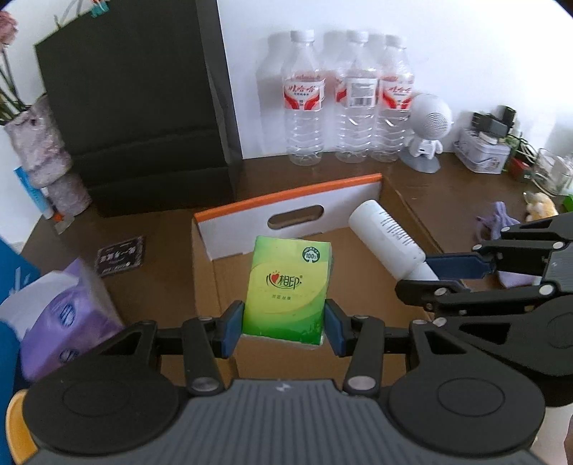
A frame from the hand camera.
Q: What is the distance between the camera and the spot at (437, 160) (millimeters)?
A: about 433 mm
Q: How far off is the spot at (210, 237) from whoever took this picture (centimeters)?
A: about 28.7 cm
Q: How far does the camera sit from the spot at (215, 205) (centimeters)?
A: about 38.0 cm
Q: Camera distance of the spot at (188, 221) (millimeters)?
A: about 363 mm
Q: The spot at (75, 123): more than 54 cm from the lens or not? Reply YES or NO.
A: NO
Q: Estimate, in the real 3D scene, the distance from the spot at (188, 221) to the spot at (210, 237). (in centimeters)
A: about 9.7 cm
